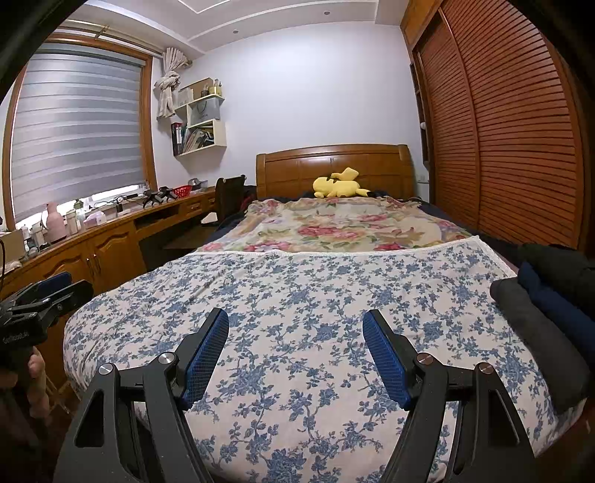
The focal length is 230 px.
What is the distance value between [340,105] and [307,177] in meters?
0.786

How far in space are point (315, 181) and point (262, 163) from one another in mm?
540

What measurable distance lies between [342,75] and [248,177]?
1.412 metres

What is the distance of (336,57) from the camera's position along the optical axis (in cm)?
167.6

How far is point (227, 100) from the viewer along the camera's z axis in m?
1.982

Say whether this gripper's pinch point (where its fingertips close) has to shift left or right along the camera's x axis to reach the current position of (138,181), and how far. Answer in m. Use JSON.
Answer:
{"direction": "left", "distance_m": 1.541}

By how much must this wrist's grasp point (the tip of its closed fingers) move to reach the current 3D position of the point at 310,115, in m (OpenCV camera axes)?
(0.172, -1.305, 1.777)

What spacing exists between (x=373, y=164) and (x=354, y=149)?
230mm

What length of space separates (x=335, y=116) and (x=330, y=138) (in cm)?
23.0

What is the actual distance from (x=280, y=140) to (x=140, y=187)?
58.43 inches

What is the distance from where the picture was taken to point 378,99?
5.699ft

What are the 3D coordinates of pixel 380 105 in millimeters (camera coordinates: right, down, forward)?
(834, -1363, 1753)

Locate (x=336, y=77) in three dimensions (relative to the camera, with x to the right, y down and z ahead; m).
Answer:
(0.425, -1.665, 1.745)

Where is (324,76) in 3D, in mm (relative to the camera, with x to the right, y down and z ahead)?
(316, -1687, 1759)

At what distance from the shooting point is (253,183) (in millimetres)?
2175

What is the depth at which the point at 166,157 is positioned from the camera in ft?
6.997

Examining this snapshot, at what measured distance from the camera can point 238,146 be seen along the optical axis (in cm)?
210.5

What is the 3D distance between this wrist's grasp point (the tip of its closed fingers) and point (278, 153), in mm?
2165

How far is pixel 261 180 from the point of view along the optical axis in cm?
215.0

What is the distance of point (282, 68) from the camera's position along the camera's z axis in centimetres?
180.7

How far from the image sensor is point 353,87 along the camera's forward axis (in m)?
1.745
